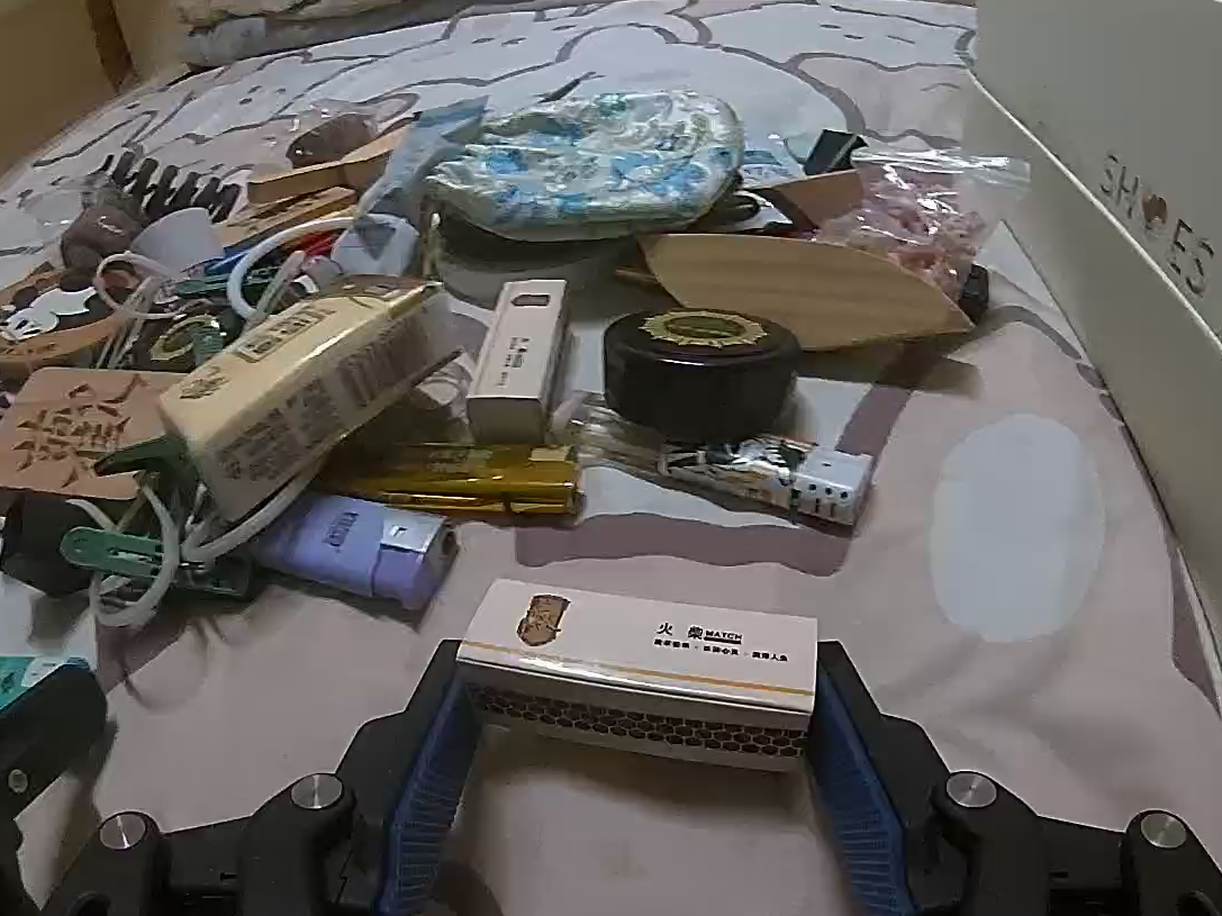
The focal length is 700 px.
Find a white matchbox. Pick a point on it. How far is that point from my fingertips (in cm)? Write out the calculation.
Where the fingertips would meet: pixel (648, 672), depth ≈ 12.9 cm
White matchbox: pixel (643, 671), depth ≈ 9.9 cm
Forward = object depth − fingertip depth = 9.9 − 12.9 = -3.0 cm
Right of the fingertips ≈ -0.1 cm
Down from the fingertips ≈ -0.9 cm
Total distance = √(forward² + right² + down²) = √((-3.0)² + (-0.1)² + (-0.9)²) = 3.1 cm
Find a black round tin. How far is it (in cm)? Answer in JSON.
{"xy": [702, 371], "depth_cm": 14.9}
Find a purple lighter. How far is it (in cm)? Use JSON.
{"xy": [362, 545], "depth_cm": 14.7}
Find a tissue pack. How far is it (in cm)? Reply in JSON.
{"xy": [311, 393], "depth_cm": 14.7}
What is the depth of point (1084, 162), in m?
0.170
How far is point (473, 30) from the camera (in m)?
0.634
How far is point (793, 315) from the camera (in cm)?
18.3
